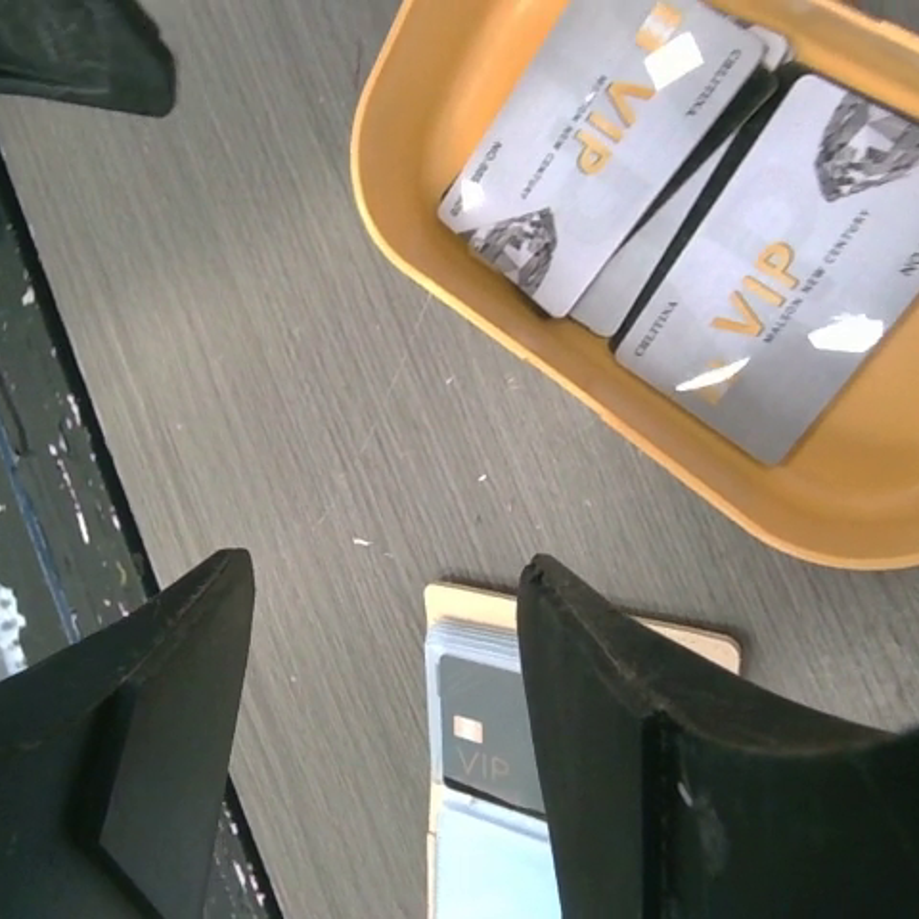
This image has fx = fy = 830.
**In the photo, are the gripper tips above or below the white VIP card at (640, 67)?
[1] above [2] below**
2

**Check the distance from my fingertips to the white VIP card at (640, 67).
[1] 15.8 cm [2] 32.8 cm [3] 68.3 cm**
1

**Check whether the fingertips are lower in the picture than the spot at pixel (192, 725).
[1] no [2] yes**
1

